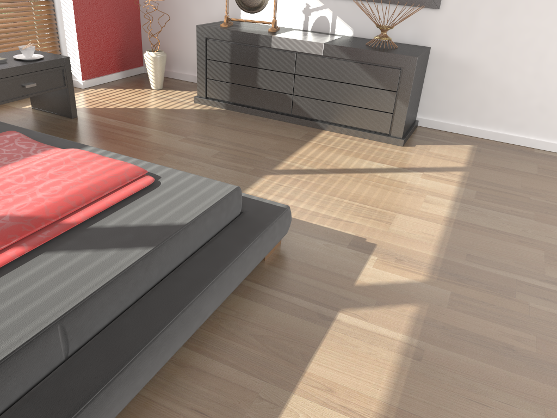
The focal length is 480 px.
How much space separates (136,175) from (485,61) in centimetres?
275

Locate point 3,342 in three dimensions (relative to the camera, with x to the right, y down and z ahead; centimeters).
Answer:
(-63, 31, 111)

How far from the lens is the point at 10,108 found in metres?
3.54

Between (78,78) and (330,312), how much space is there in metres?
3.39

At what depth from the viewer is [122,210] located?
1.69 metres

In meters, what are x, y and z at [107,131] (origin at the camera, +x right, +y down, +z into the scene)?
(-1.15, -0.52, 3.25)

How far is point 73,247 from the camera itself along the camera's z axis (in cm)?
147

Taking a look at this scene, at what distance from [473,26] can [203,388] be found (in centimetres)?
313

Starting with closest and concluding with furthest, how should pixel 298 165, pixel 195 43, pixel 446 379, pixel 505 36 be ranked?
pixel 446 379, pixel 298 165, pixel 505 36, pixel 195 43

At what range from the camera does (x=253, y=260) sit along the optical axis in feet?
5.99

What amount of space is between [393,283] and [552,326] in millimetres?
588

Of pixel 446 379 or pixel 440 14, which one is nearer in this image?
pixel 446 379

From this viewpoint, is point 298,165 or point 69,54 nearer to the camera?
point 298,165

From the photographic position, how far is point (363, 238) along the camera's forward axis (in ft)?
7.34

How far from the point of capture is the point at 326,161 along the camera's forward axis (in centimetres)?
305

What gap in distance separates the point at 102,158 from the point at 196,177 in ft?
1.27

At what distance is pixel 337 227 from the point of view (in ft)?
7.60

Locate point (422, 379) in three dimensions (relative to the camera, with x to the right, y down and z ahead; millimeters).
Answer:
(449, 530, 1505)

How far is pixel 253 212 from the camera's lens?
1996mm

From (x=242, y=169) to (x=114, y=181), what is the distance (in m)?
1.13

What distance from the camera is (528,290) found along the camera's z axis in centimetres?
196

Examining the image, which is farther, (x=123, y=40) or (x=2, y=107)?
(x=123, y=40)

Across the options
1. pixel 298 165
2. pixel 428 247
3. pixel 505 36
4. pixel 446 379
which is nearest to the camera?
pixel 446 379
